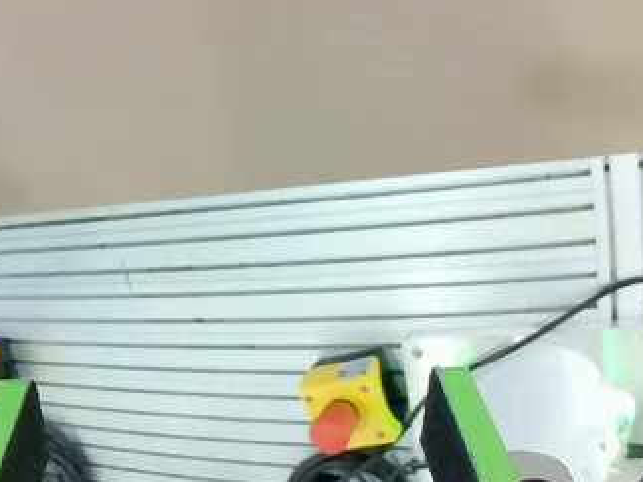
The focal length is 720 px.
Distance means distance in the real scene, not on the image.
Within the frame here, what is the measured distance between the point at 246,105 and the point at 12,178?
0.23 meters

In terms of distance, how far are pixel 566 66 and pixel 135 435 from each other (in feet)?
2.17

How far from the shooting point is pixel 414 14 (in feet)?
1.42

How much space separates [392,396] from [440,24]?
1.254 feet

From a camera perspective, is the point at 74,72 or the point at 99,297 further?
the point at 99,297

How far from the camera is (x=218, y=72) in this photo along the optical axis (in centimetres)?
48.3

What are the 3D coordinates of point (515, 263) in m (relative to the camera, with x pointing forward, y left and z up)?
(0.611, -0.169, -0.021)

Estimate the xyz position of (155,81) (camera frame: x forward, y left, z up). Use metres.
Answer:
(0.500, 0.119, 0.115)

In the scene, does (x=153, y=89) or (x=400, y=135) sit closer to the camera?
(x=400, y=135)

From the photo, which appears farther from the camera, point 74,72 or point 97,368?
point 97,368

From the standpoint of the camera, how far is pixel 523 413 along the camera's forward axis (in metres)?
0.56

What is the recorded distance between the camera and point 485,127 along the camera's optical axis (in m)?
0.44

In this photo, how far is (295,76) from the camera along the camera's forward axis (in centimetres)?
46.8

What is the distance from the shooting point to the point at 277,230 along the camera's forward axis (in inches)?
26.39

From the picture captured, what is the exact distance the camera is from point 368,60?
45.0cm

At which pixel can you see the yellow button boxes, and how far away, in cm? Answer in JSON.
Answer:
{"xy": [353, 405], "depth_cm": 64.0}

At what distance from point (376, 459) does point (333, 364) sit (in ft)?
0.39

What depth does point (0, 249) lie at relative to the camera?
79.8 centimetres
